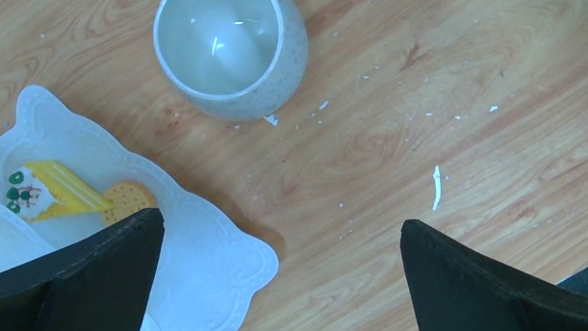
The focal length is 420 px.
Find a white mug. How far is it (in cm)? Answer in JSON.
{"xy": [231, 45], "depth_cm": 31.7}
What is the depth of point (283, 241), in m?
0.334
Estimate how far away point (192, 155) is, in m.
0.338
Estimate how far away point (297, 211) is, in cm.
33.0
